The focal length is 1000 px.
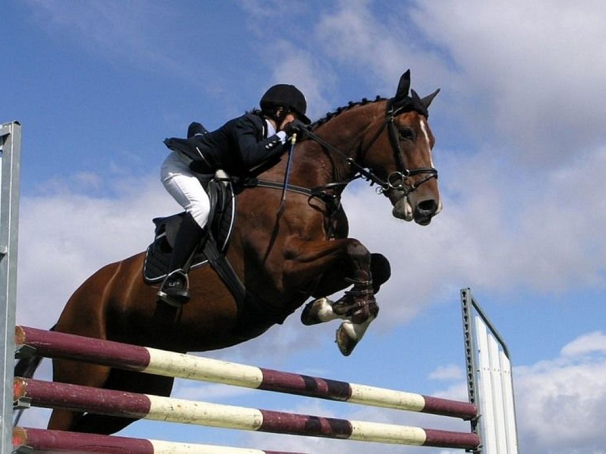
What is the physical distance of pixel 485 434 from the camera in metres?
6.38

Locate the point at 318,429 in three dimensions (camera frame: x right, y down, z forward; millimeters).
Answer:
(78, 1035, 5106)

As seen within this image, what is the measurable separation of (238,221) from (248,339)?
2.27ft

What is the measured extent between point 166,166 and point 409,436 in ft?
7.07

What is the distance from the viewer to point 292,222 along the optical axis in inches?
217

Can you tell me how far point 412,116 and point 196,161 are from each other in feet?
4.24

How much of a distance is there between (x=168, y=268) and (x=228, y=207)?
486mm

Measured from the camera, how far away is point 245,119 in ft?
18.9

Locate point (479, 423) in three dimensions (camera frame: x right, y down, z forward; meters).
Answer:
(1.13, 1.26, 6.40)

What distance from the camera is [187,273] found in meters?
5.68

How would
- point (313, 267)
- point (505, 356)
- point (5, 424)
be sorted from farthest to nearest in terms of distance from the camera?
point (505, 356) > point (313, 267) > point (5, 424)

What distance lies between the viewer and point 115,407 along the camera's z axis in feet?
13.2

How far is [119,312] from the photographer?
5.94 m

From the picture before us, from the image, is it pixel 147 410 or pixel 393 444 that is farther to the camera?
pixel 393 444

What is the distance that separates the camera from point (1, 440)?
11.6 ft

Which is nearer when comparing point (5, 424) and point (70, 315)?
point (5, 424)

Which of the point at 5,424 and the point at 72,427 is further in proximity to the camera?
the point at 72,427

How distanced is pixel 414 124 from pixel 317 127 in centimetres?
62

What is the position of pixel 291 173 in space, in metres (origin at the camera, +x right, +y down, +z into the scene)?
(-0.07, -0.31, 5.76)

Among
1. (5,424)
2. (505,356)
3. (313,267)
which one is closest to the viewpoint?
(5,424)

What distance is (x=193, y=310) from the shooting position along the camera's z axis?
5.67 m

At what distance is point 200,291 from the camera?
566cm

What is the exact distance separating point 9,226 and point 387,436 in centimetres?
273
